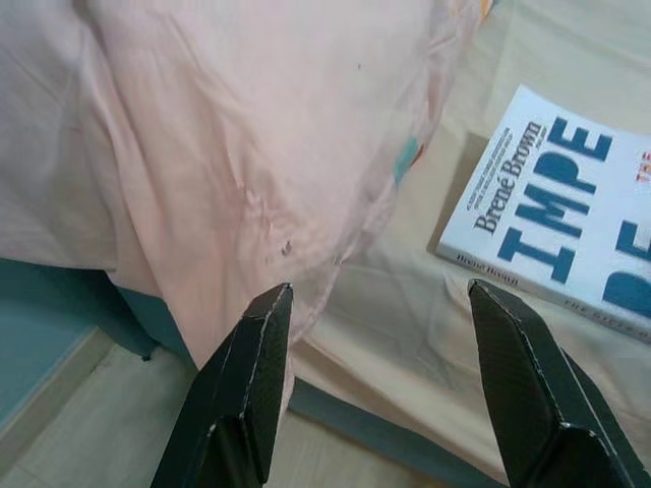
distance from camera to pixel (304,67) - 165 mm.
pixel (156,75) camera range - 156 mm.
camera range to pixel (585,291) - 228 mm.
camera range gap pixel (589,78) over pixel (380,36) - 224 mm.
